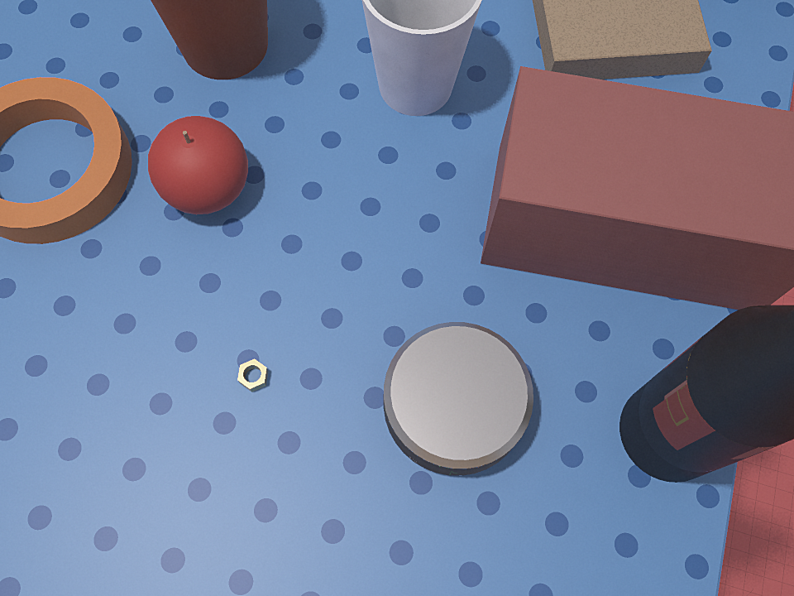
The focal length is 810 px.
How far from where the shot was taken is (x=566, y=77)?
0.46 m

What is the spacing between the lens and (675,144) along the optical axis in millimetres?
450

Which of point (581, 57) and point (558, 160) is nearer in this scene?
point (558, 160)

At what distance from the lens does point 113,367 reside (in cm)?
49.5

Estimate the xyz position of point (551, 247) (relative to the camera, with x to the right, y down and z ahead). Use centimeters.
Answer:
(9.1, -3.0, 48.1)

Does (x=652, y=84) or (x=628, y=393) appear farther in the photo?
(x=652, y=84)

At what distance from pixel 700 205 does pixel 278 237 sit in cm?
25.6

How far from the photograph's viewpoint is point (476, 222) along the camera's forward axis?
53.3 cm

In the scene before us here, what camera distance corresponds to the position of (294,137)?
553mm

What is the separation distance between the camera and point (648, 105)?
459mm

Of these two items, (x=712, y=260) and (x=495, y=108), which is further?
(x=495, y=108)

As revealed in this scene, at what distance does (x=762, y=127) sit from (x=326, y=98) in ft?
0.92

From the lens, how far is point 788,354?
1.032 ft

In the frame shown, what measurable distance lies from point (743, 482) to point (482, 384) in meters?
0.99

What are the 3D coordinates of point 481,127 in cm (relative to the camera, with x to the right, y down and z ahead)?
(5.8, -11.6, 55.8)

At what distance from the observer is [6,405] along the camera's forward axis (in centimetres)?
48.6

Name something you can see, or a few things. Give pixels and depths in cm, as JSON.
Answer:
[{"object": "box", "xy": [644, 190], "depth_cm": 44.0}, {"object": "nut", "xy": [248, 367], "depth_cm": 49.1}]

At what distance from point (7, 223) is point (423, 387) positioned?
27.5 centimetres
